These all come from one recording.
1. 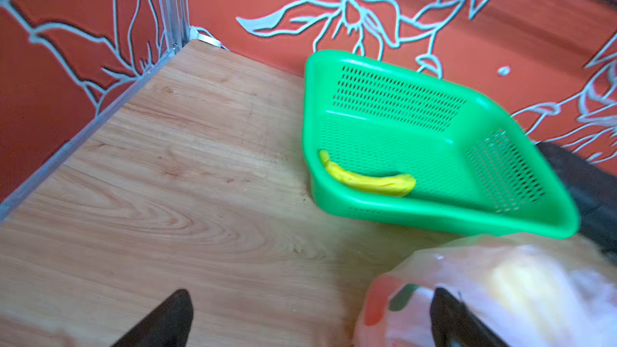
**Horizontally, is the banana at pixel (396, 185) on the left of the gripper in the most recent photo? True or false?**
False

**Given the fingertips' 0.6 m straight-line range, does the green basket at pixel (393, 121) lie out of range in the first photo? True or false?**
False

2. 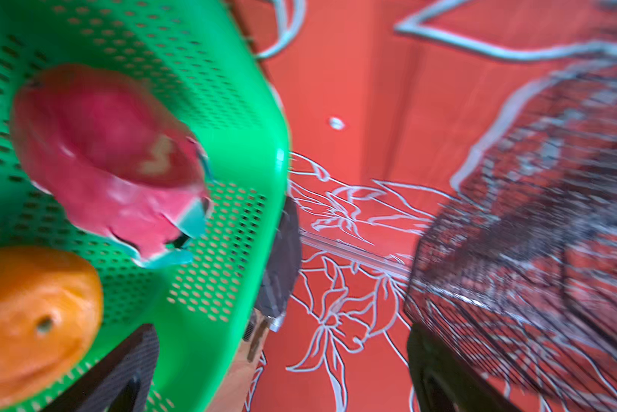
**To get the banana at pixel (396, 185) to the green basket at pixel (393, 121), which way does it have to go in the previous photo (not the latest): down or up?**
up

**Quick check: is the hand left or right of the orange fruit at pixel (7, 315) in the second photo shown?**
right

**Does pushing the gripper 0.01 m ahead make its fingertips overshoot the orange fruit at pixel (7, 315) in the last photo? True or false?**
False

